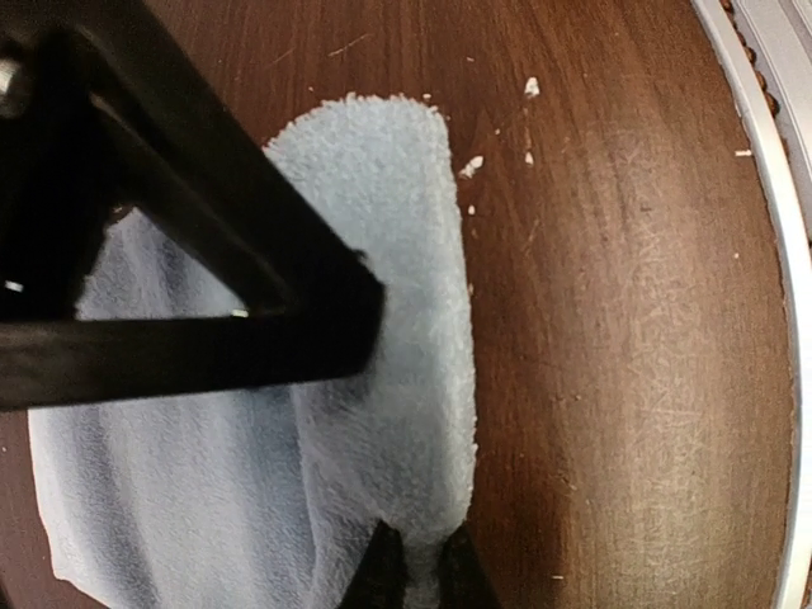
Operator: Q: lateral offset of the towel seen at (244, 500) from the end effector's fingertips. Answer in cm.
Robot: 5.7 left
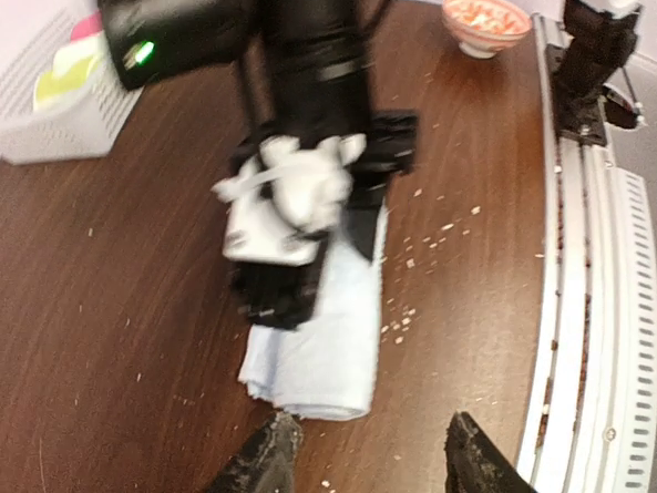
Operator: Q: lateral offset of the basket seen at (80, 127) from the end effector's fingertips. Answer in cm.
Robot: 28.4 left
